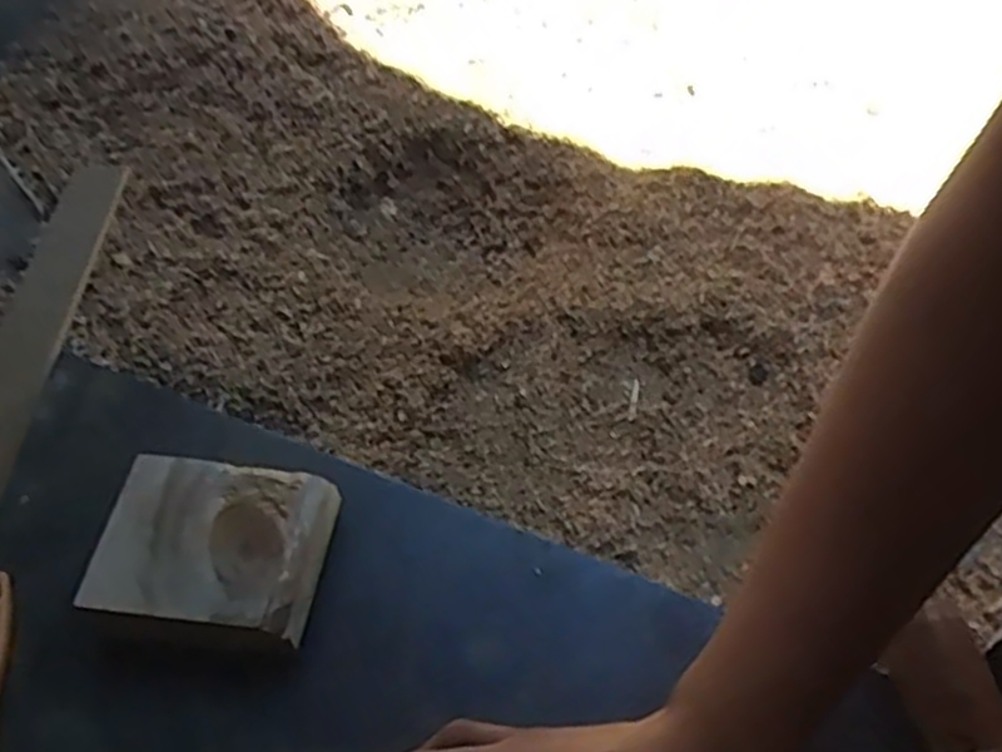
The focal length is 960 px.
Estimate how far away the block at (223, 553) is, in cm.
47.1
